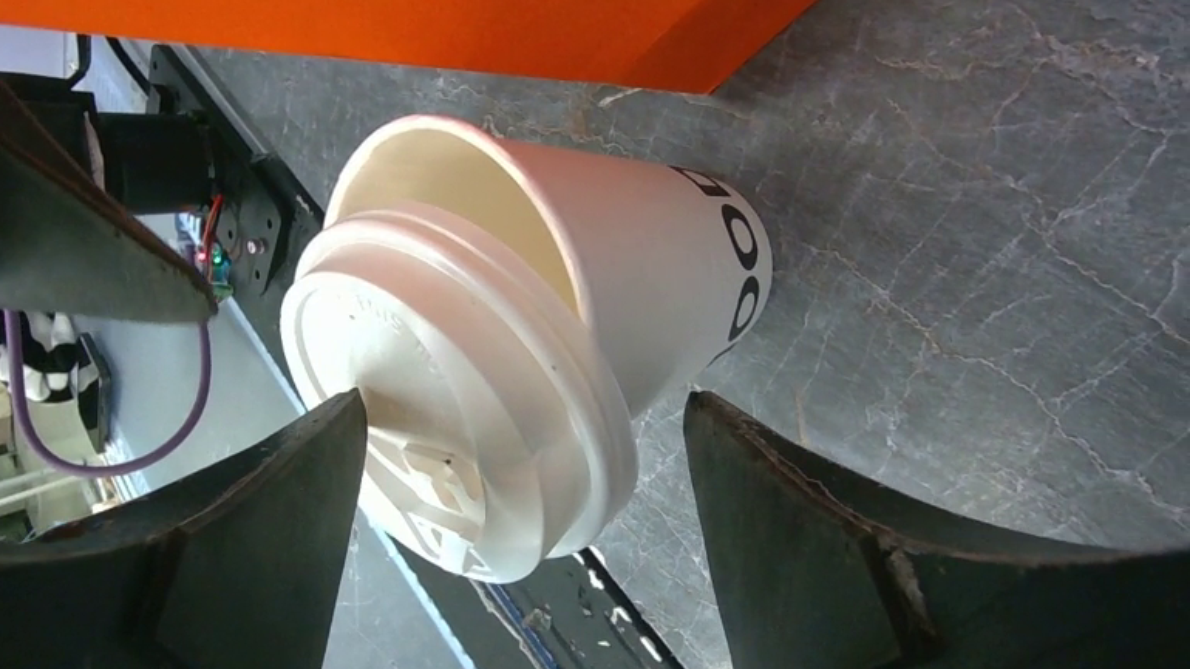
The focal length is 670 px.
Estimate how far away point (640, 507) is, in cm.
25.8
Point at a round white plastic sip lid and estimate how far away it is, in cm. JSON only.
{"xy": [422, 320], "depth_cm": 11.5}
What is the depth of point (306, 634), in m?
0.110
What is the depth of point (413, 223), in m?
0.123
